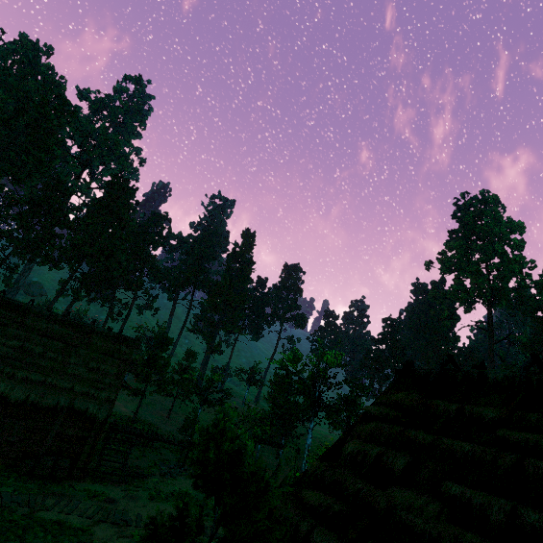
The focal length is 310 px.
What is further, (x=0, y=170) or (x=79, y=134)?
(x=79, y=134)

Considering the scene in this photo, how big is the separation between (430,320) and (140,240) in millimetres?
56567

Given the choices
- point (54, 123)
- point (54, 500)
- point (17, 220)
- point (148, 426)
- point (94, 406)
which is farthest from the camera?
point (54, 123)

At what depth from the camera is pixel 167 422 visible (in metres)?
38.5

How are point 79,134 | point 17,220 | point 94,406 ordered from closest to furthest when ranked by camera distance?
point 94,406 → point 17,220 → point 79,134

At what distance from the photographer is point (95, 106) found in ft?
202

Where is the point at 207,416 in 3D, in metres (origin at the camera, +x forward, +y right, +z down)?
(45.54, -9.27, 20.85)

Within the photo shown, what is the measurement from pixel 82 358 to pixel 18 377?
11.0 feet

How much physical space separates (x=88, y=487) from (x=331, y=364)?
24.7 m

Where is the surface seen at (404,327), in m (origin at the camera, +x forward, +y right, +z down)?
(67.73, 29.13, 12.13)

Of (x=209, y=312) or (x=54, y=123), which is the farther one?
(x=209, y=312)

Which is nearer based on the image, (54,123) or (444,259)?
(54,123)

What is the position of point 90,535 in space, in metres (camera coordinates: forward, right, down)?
(12.24, -6.84, 9.99)

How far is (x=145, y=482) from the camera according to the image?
18655mm

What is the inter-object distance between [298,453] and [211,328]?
38844 millimetres

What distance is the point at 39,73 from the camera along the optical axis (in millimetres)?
55381

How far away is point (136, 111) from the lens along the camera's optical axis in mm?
66414

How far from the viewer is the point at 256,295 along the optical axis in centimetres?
6448

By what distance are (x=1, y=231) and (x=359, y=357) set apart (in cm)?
6948

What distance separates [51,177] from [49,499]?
42.0m

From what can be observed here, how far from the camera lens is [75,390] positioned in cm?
1804

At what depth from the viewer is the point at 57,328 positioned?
20602 millimetres

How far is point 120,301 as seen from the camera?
1891 inches
